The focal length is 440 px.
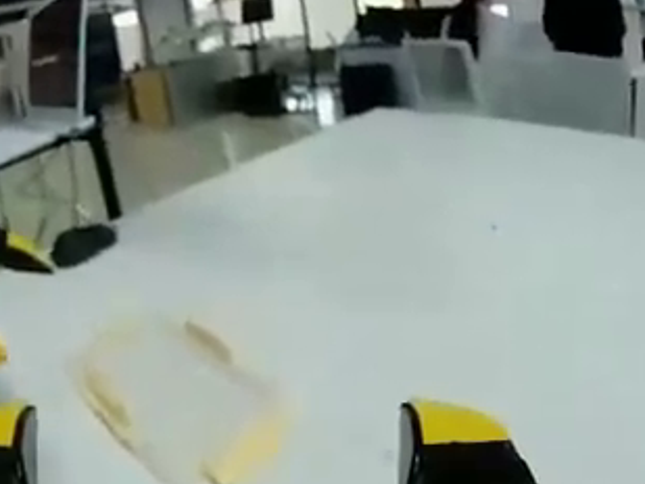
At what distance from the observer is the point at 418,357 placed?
0.347m

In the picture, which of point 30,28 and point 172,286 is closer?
point 172,286

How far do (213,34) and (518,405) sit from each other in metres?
5.254

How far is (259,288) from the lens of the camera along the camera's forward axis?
0.451m

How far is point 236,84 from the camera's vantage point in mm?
4662

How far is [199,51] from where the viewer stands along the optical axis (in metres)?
4.636

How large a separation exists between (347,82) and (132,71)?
2.577 metres

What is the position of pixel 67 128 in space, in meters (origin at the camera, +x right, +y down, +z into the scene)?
(-0.400, -0.180, 0.602)

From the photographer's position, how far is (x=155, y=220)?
62.7cm

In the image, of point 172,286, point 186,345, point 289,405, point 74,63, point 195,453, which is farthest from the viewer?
point 74,63

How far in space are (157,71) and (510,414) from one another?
188.25 inches

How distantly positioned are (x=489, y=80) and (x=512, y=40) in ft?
1.991

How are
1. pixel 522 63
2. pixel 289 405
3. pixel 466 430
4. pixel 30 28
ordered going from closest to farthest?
1. pixel 466 430
2. pixel 289 405
3. pixel 30 28
4. pixel 522 63

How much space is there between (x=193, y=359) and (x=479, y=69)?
183.6 cm

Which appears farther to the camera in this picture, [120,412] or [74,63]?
[74,63]

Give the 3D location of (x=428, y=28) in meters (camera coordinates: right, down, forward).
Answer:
(1.212, -2.147, 4.149)

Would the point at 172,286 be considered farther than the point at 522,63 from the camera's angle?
No

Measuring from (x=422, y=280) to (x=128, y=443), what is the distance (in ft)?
1.019

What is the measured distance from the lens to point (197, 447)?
0.272 meters

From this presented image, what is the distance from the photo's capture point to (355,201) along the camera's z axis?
64.0 centimetres

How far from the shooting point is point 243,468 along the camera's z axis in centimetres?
25.8

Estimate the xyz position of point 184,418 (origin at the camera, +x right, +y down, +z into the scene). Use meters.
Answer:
(-0.094, 0.132, 0.296)

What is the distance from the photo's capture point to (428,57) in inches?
77.26
